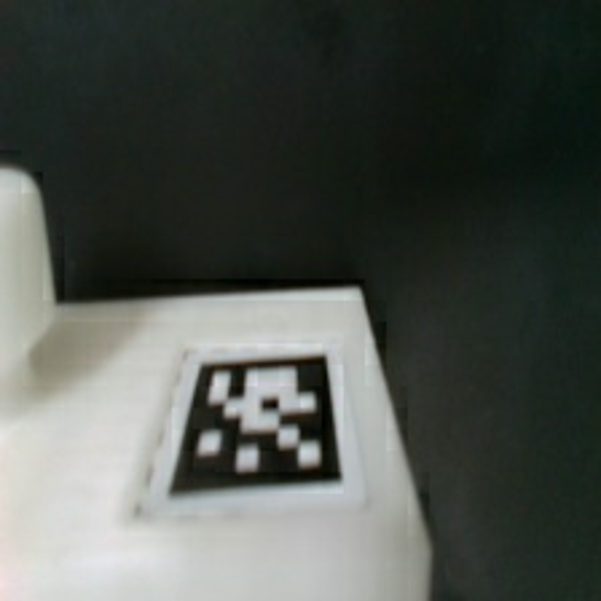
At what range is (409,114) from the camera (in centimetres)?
8.2

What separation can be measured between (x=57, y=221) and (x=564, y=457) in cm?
11.6

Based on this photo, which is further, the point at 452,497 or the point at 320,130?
the point at 452,497

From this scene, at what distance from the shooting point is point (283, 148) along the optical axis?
0.269 ft

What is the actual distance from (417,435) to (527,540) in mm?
35

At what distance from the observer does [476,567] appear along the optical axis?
108mm

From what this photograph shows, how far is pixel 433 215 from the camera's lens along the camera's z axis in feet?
0.29

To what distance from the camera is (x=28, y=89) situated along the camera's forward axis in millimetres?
76

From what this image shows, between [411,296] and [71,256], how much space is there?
6.9 centimetres

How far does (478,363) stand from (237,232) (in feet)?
0.18

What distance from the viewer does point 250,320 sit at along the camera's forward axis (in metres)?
0.08

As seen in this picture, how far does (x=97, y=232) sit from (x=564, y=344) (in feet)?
0.33

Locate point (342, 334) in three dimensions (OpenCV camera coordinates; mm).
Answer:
(7, 4, 79)

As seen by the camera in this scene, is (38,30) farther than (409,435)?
No

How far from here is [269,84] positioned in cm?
7.9

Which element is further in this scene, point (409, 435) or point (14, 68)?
point (409, 435)

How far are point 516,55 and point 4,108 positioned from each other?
95 mm

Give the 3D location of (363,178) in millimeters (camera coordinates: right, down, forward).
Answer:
(12, -13, 84)

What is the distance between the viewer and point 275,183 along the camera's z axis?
8.3cm

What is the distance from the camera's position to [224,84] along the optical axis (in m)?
0.08

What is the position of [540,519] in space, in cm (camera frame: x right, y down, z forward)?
(5.9, 3.1, 10.6)
